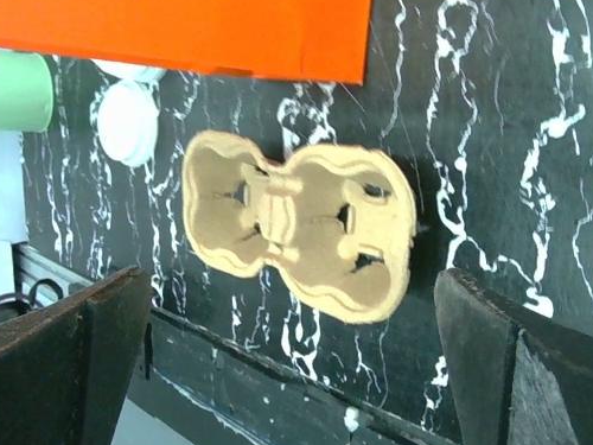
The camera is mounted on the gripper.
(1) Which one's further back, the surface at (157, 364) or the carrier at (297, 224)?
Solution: The surface at (157, 364) is farther.
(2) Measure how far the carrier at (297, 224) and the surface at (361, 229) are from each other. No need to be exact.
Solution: Approximately 5 cm.
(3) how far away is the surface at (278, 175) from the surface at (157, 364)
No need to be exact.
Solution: Close to 33 cm.
